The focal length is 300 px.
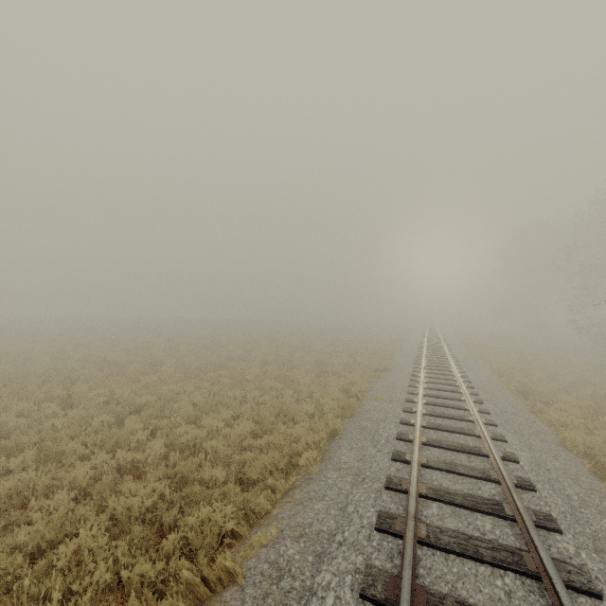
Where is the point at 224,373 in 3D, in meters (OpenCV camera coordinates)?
(-3.65, 3.30, 14.16)

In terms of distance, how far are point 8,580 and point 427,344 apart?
1094 inches

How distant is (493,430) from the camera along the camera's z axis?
8117mm

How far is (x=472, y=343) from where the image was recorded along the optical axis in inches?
1283

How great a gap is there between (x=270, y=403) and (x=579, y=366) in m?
21.0

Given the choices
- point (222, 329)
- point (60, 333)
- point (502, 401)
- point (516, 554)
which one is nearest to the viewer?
point (516, 554)

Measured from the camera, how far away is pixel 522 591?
3.46m

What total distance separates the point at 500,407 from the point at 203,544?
33.9ft

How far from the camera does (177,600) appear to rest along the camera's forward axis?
361cm

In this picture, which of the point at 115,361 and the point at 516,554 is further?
the point at 115,361

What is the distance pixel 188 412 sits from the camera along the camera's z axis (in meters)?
9.27

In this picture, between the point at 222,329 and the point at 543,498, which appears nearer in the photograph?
the point at 543,498

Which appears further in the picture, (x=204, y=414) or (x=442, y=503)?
(x=204, y=414)

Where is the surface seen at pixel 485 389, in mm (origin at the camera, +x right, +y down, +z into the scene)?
(7651, 3637, 12719)

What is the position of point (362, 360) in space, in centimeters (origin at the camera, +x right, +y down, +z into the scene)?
(381, 369, 1950)

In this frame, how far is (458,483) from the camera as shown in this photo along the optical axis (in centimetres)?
557

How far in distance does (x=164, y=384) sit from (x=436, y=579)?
36.3 ft

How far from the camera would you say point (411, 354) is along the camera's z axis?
21484 mm

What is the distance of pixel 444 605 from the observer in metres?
3.20

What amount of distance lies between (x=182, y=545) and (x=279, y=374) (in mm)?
10100

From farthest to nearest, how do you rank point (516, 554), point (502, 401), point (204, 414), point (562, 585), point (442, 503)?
point (502, 401), point (204, 414), point (442, 503), point (516, 554), point (562, 585)

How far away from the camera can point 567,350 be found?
27844 millimetres
